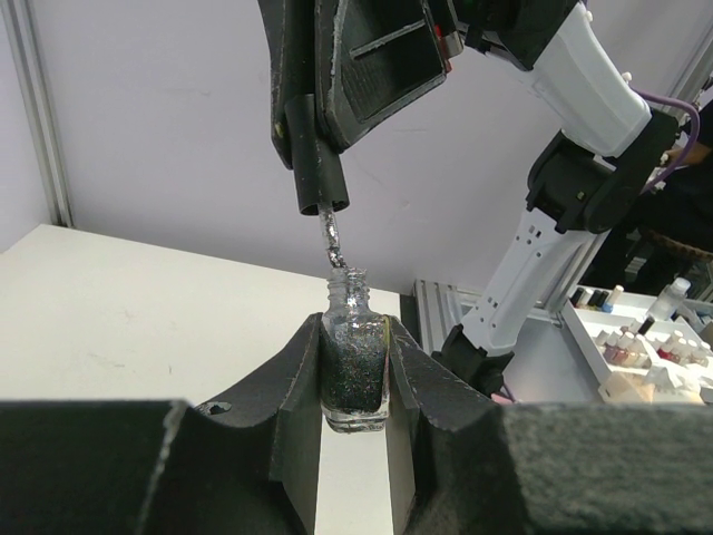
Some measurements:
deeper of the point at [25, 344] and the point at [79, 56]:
The point at [79, 56].
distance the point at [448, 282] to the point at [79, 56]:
777 mm.
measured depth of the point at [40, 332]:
627 mm.
